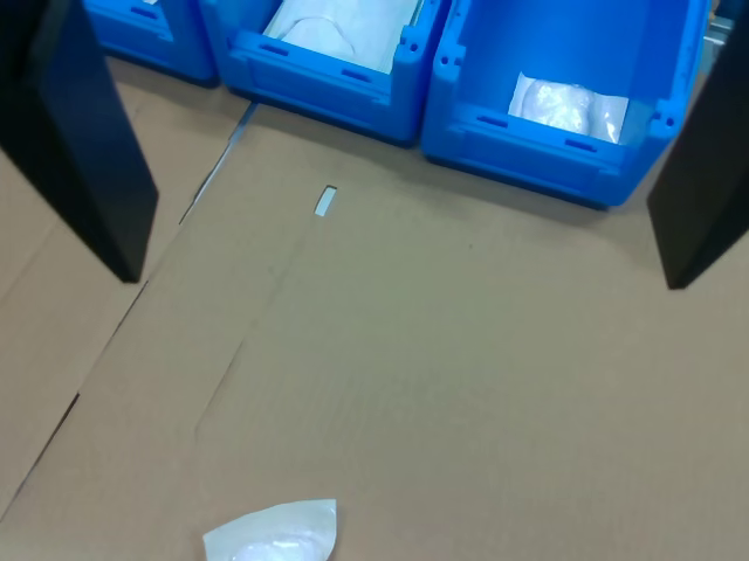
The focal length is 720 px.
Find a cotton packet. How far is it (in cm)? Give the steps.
Location: (570, 108)
Opposite edges: (515, 93), (623, 121)
Span in the image = √((623 - 515)² + (121 - 93)²) = 112 px
Real span ≈ 8.1 cm
Distance from the camera = focal length × real span / span in the image = 720 × 8.1 / 112 = 52.1 cm
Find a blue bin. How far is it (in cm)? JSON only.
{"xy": [636, 49], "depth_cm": 58.4}
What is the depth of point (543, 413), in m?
0.442
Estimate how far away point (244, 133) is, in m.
0.535
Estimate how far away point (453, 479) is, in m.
0.417
